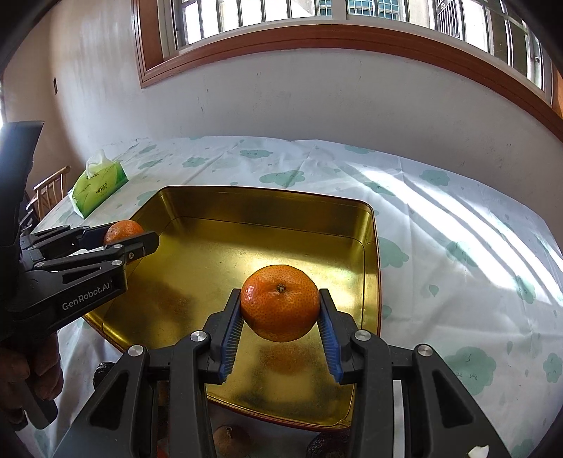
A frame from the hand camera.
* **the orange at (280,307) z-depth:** 95mm
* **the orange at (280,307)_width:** 38mm
